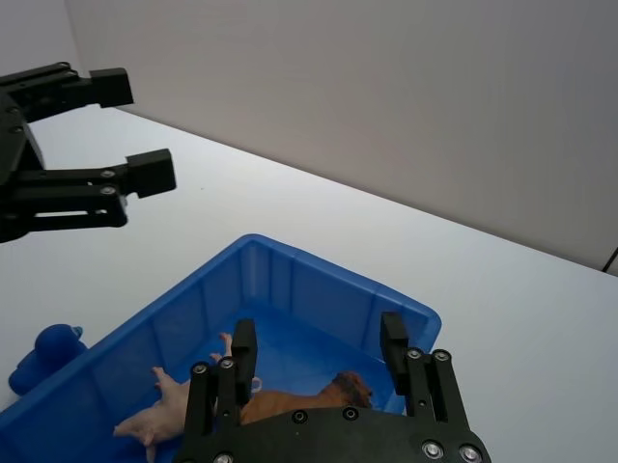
Comparing the spot at pixel (308, 301) with the spot at pixel (569, 103), the object at greater depth is the spot at pixel (569, 103).
Comparing the spot at pixel (616, 261) with the spot at pixel (519, 367), the object at greater depth is the spot at pixel (616, 261).
Comparing the spot at pixel (179, 324) with the spot at pixel (369, 121), the object at greater depth is the spot at pixel (369, 121).
The range from the camera to the spot at pixel (593, 274) is 0.420 meters.
The straight-line distance between the spot at pixel (569, 103) and the spot at pixel (519, 367) is 0.267 meters.
As the crow flies, the spot at pixel (179, 324) to the spot at pixel (308, 301) is 0.108 meters.
